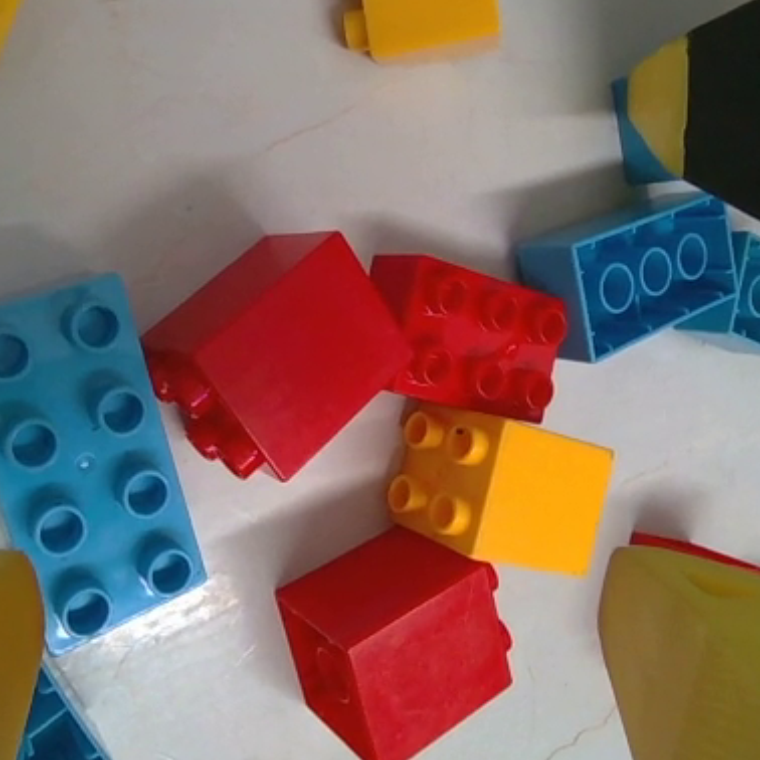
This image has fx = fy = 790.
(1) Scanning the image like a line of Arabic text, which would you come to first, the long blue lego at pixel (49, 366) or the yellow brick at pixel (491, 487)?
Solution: the yellow brick
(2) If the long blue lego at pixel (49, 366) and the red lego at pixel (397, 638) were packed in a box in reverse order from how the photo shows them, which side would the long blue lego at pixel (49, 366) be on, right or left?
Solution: right
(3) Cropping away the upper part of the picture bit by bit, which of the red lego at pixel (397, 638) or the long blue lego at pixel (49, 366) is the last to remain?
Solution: the red lego
